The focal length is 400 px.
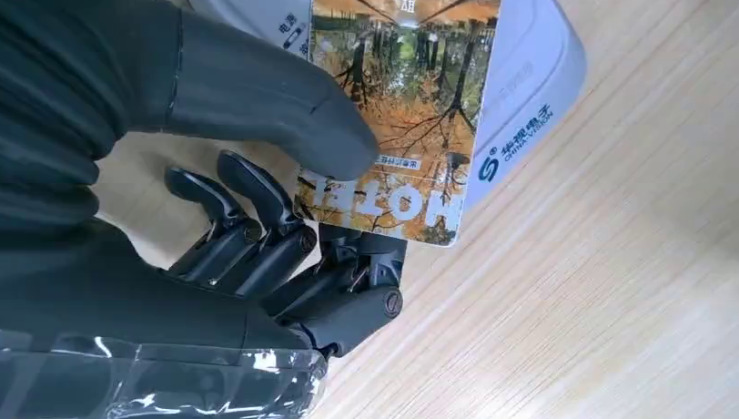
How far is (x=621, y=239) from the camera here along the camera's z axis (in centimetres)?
20.8

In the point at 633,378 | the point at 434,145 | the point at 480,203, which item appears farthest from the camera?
the point at 633,378

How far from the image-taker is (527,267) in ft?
0.664

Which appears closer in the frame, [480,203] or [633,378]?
[480,203]

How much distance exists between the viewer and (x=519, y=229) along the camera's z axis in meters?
0.192

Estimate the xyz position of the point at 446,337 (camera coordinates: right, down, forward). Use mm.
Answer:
(41, 68, 209)

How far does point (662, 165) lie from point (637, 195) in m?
0.018

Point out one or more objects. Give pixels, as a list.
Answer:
- white card reader (527, 76)

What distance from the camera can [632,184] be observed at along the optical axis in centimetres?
19.6

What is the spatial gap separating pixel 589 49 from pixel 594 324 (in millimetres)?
154

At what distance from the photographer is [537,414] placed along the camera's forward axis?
249 mm

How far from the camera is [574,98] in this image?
0.173 m

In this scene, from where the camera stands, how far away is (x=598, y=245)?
0.207 meters

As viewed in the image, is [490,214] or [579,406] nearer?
[490,214]

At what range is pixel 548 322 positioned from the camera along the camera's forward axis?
0.221 metres

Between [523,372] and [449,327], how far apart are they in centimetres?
6.6

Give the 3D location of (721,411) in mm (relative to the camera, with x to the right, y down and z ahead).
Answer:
(259, 149, 287)

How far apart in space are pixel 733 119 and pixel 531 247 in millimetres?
116
